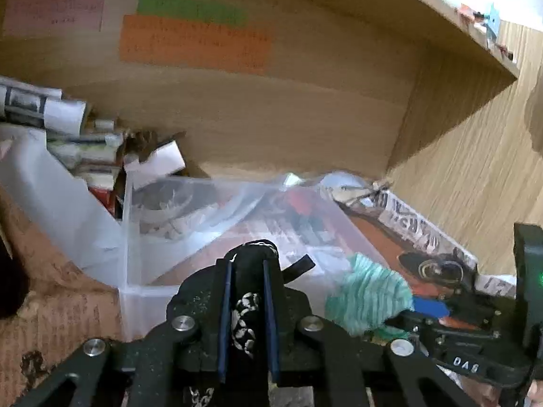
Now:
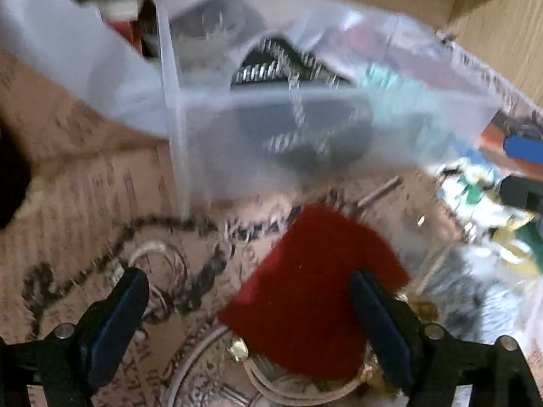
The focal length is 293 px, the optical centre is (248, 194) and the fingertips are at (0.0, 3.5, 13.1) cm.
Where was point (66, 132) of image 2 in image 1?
[59, 272]
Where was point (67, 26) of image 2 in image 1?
[63, 191]
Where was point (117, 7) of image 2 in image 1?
[99, 180]
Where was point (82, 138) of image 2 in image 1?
[69, 279]
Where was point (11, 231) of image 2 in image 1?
[14, 323]
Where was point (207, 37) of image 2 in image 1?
[161, 208]
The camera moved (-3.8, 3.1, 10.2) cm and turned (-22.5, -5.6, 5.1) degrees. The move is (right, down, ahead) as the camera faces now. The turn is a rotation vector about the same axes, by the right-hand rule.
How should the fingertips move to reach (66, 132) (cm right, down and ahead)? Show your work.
In image 1: (59, 272)
Lens distortion: too large to triangulate
Estimated depth ≈ 15.0 cm
Right of the camera ≈ -11.1 cm
Down from the camera ≈ -3.8 cm
Offset = (right, down, depth) − fingertips = (-11.1, -3.8, 15.0) − (0.0, 3.5, 13.1) = (-11.1, -7.3, 1.9) cm
Is that point where the fingertips would close? no
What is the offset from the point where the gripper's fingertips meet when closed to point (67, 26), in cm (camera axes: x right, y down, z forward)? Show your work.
In image 1: (63, 191)
Lens distortion: too large to triangulate
Estimated depth ≈ 14.7 cm
Right of the camera ≈ -12.4 cm
Down from the camera ≈ -11.5 cm
Offset = (right, down, depth) − fingertips = (-12.4, -11.5, 14.7) − (0.0, 3.5, 13.1) = (-12.4, -15.0, 1.6) cm
Is that point where the fingertips would close? no
